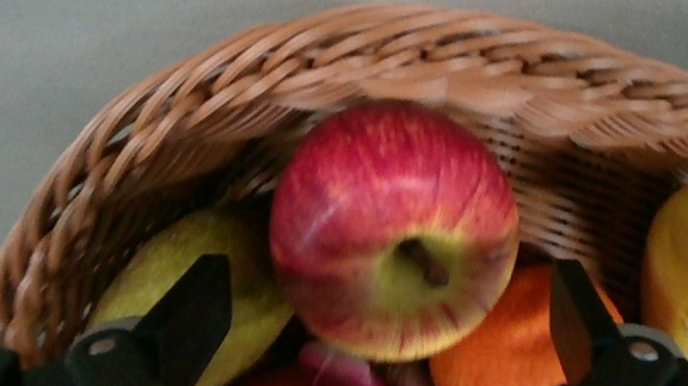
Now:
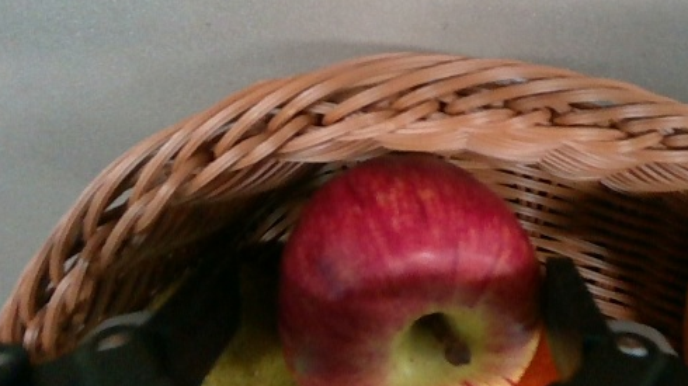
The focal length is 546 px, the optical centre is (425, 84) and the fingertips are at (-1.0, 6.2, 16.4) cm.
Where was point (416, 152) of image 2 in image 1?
[399, 99]
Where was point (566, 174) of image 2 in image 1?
[537, 129]
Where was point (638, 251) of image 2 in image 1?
[601, 205]
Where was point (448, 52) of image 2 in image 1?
[430, 5]
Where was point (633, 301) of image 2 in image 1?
[597, 252]
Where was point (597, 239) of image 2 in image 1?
[564, 193]
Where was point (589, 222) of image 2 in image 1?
[557, 176]
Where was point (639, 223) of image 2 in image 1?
[603, 178]
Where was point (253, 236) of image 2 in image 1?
[240, 182]
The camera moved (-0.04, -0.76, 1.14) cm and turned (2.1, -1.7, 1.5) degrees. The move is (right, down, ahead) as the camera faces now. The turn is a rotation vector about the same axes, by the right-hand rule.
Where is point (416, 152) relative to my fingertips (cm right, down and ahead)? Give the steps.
Match in image 1: (399, 99)
Lens distortion: small
With the camera's turn undone = (399, 99) rotated by (-2.1, 1.7, -1.5) degrees = (416, 119)
Disparity in y = 119 - 152 = -33 px
Pixels from centre = 119 - 84 = 35 px
Depth = (focal length * move down - pixels from centre * move ahead) / disparity = (546 * (-0.76) - 35 * 1.14) / (-33) = (-414.96 - 39.9) / (-33) = -454.86 / (-33) = 13.8 cm
Right of the camera = (x - centre x) * depth / focal length = (416 - 425) * 13.8 / 546 = -0.2 cm
Down from the camera = (y - centre y) * depth / focal length = (152 - 84) * 13.8 / 546 = 1.7 cm
Offset = (right, down, depth) - fingertips = (-0.2, 1.7, 13.8) - (-1.0, 6.2, 16.4) = (0.8, -4.5, -2.6) cm
Would closing now pinch that exact spot? no
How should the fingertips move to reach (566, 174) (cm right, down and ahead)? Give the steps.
Match in image 1: (537, 129)
Lens distortion: small
With the camera's turn undone = (537, 129) rotated by (-2.1, 1.7, -1.5) degrees = (556, 146)
Disparity in y = 146 - 174 = -28 px
Pixels from centre = 146 - 84 = 62 px
Depth = (focal length * move down - pixels from centre * move ahead) / disparity = (546 * (-0.76) - 62 * 1.14) / (-28) = (-414.96 - 70.68) / (-28) = -485.64 / (-28) = 17.3 cm
Right of the camera = (x - centre x) * depth / focal length = (566 - 425) * 17.3 / 546 = 4.5 cm
Down from the camera = (y - centre y) * depth / focal length = (174 - 84) * 17.3 / 546 = 2.9 cm
Offset = (right, down, depth) - fingertips = (4.5, 2.9, 17.3) - (-1.0, 6.2, 16.4) = (5.5, -3.3, 0.9) cm
Would closing now pinch that exact spot? no
